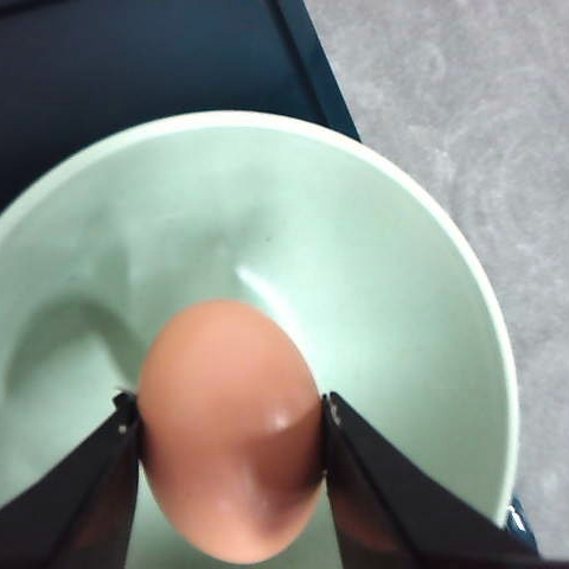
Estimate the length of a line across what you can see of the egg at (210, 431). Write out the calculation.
Physical span ≈ 3.7 cm
Edge pixels: (143, 433), (321, 429)
Apparent span = √((321 - 143)² + (433 - 429)²) = 178 px
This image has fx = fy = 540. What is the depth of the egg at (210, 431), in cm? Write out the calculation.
Depth = focal length × physical span / apparent span = 540 × 3.7 / 178 = 11.2 cm
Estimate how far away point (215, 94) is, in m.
0.178
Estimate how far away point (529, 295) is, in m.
0.217
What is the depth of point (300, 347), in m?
0.173
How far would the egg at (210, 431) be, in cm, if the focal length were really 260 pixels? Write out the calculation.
Depth = focal length × physical span / apparent span = 260 × 3.7 / 178 = 5.4 cm
